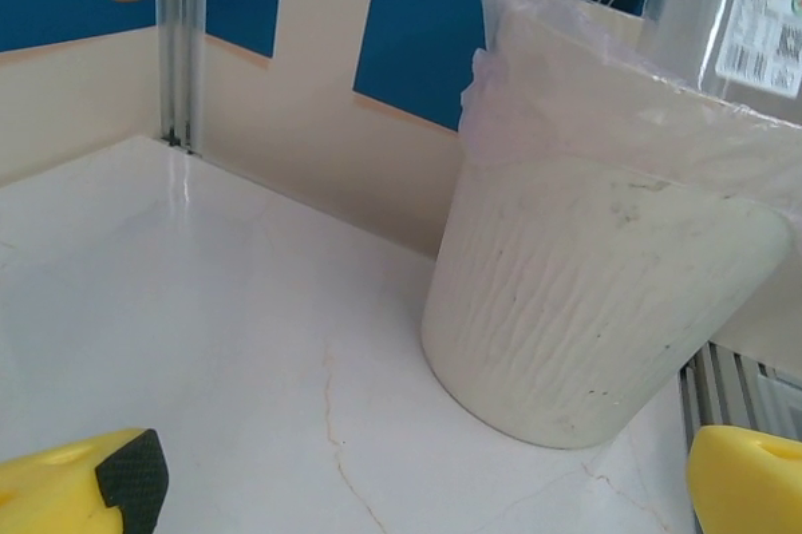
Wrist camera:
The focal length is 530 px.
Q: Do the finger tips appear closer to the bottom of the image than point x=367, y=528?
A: No.
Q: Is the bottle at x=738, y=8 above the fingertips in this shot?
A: Yes.
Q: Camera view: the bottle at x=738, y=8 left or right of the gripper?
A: Right.
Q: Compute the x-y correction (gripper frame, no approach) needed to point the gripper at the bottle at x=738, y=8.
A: Right by 0.166 metres, up by 0.072 metres.
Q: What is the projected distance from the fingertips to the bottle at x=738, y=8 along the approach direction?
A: 0.236 metres.
